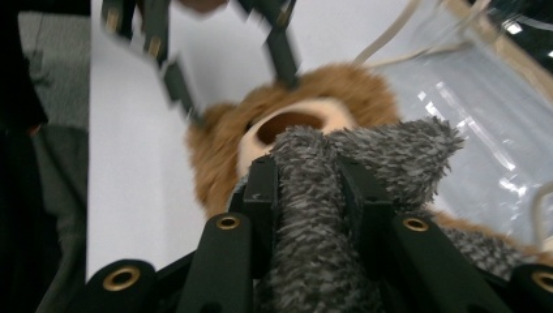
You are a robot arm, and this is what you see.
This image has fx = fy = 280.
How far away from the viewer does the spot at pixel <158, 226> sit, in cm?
about 21.4cm
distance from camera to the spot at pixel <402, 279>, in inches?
about 2.4in
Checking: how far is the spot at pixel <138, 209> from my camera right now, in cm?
about 21.9cm
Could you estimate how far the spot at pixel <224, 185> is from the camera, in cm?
about 15.8cm
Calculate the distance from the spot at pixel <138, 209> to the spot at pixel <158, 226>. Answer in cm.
about 2.2cm
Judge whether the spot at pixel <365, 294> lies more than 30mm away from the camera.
yes
